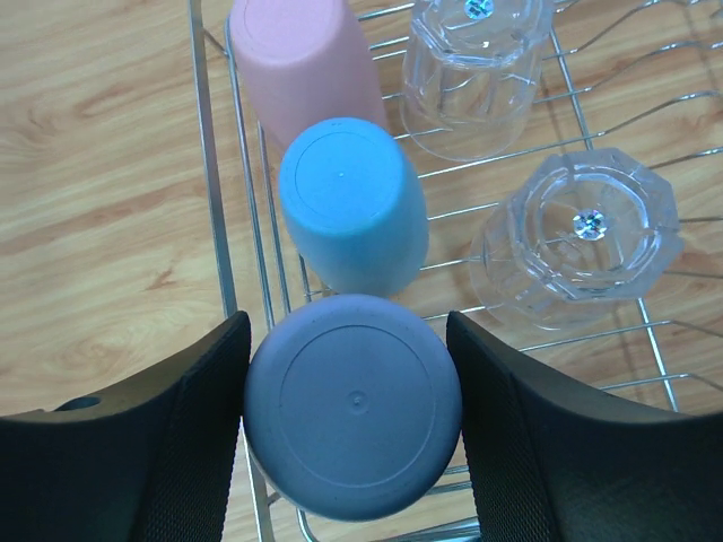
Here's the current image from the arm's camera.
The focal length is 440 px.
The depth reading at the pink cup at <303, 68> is 19 centimetres.
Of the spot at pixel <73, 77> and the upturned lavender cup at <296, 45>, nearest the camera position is the upturned lavender cup at <296, 45>.
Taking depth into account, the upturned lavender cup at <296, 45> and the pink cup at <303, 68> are 1 centimetre apart.
